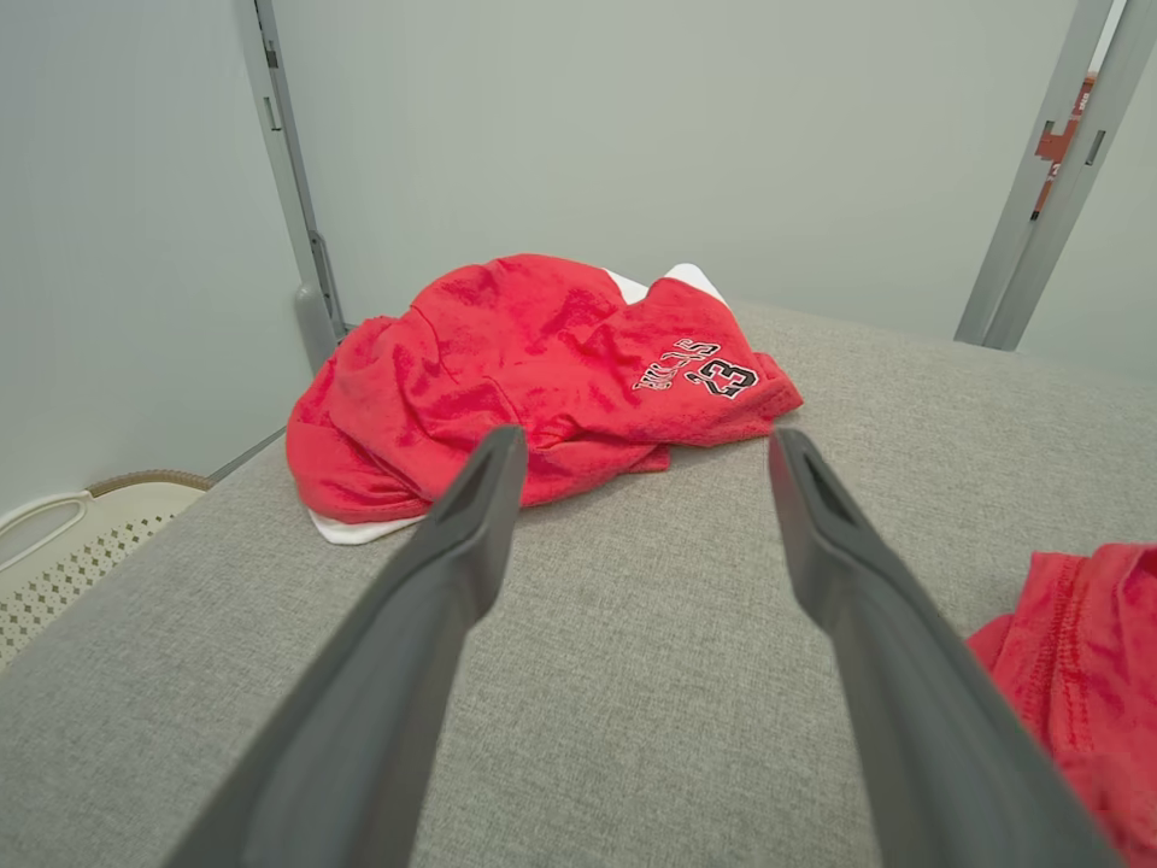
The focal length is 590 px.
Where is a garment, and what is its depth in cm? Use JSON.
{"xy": [529, 345], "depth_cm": 37.1}
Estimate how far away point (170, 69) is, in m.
0.52
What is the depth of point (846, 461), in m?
0.30
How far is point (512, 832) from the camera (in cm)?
17.1
